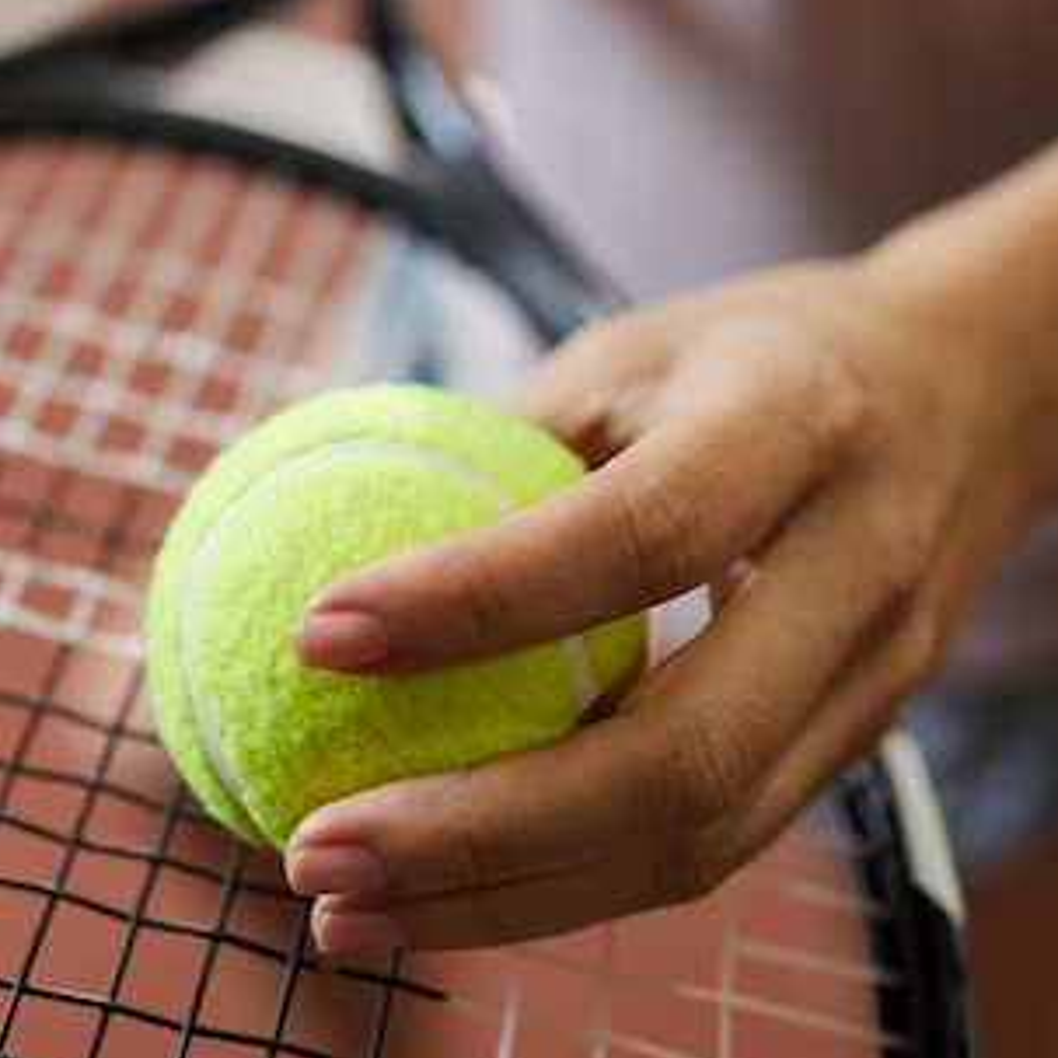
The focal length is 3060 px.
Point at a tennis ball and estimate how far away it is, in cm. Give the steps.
Pixel: (309, 542)
Edge pixels: (186, 783), (525, 424)
Apparent span = sqrt((525 - 186)^2 + (783 - 424)^2) = 494 px
True span ≈ 6.6 cm
Depth = focal length * true span / apparent span = 3060 * 6.6 / 494 = 40.9 cm
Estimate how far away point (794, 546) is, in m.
0.397
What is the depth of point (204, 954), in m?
0.443
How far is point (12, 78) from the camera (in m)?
0.573
